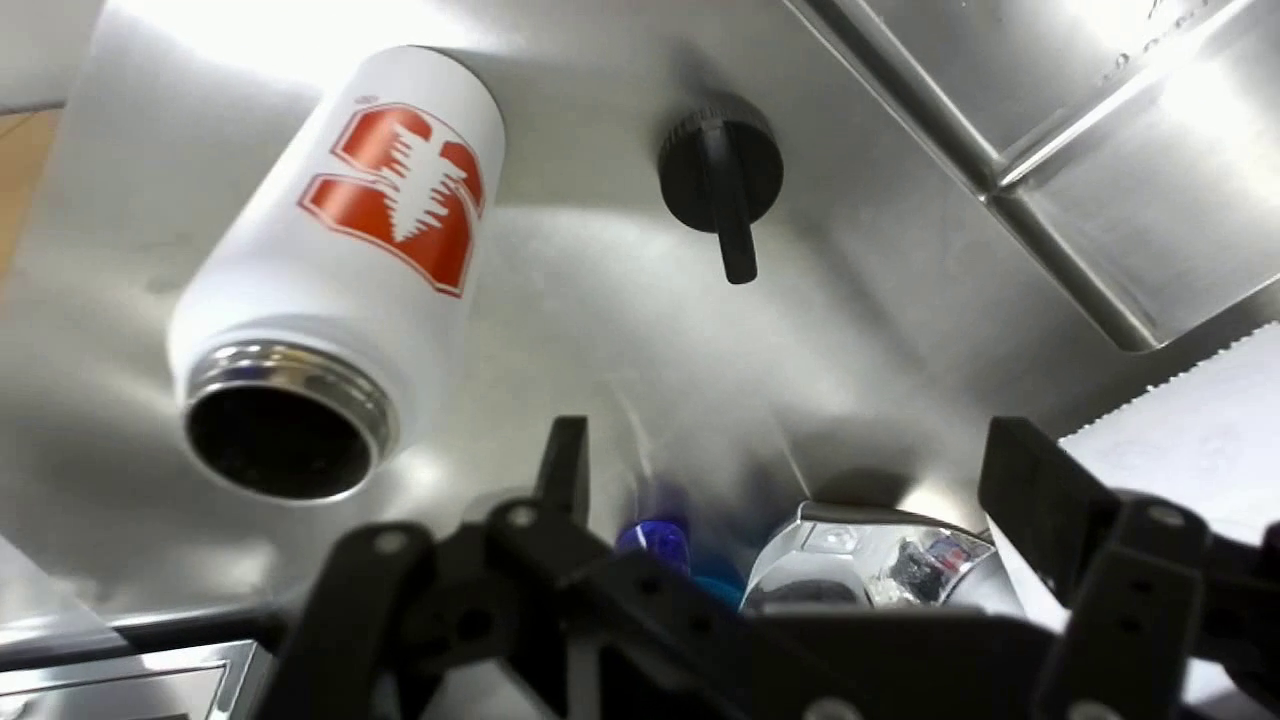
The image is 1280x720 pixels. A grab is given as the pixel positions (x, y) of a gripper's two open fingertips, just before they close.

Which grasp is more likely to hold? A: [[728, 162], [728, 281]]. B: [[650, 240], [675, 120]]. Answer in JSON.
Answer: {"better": "A", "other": "slips"}

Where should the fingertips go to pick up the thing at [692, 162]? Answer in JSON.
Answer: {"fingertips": [[699, 241], [766, 228]]}

